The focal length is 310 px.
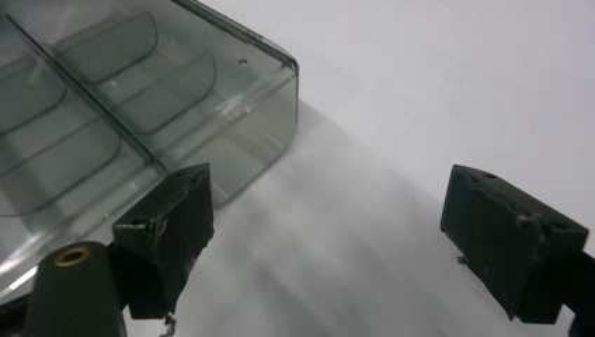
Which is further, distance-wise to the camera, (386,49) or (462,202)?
(386,49)

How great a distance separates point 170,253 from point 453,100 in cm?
17.2

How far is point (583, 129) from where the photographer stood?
0.165 m

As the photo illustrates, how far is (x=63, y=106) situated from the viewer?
0.175 metres

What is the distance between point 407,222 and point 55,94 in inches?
8.22

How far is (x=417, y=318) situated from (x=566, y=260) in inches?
2.59

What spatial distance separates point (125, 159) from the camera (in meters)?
0.154

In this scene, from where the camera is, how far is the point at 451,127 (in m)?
0.166

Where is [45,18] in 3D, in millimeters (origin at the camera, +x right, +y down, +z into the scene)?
(-188, -112, 227)

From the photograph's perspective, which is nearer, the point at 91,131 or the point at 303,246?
the point at 303,246

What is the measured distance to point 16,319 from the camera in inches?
2.14

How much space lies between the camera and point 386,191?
5.69 inches

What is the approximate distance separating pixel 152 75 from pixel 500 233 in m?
0.196

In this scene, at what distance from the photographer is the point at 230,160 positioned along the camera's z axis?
0.152 metres

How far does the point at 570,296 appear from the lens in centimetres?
6.2

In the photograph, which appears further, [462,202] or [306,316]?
[306,316]

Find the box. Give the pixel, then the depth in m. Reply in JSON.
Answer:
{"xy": [134, 90], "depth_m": 0.182}

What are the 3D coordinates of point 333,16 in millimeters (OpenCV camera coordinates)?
(27, -113, 226)
